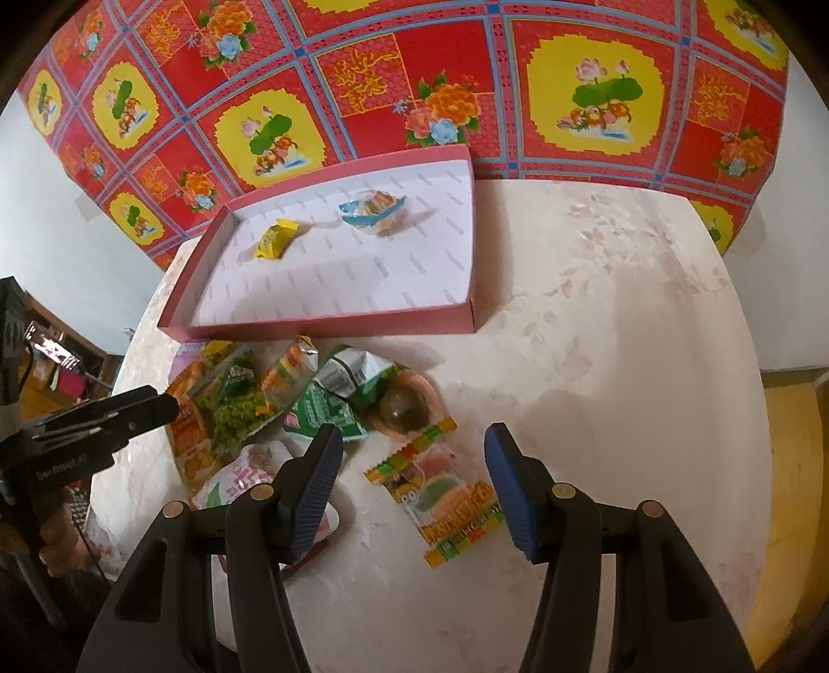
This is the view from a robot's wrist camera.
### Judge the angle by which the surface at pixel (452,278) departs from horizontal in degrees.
2

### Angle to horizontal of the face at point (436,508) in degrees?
7

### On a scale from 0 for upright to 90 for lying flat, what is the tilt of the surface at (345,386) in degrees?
40

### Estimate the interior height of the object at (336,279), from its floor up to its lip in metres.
0.03

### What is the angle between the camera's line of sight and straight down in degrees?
33

